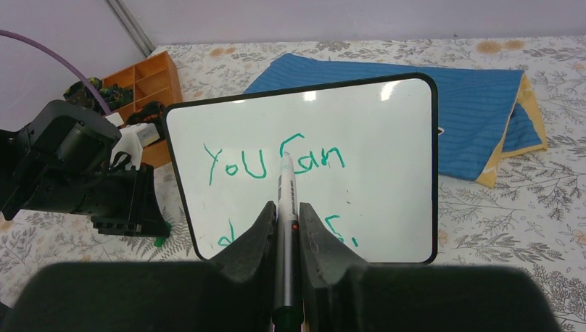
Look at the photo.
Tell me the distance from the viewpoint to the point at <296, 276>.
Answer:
10 centimetres.
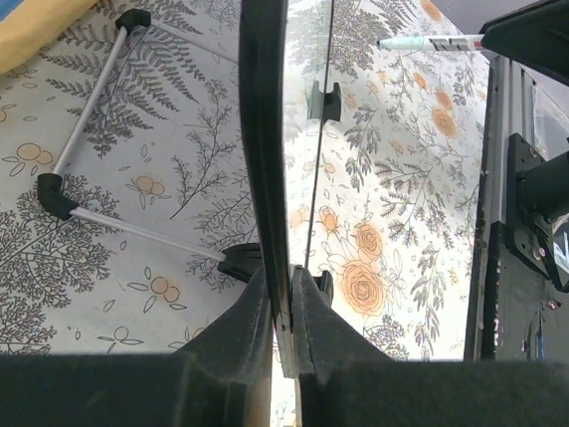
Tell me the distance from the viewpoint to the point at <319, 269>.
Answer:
29 centimetres.
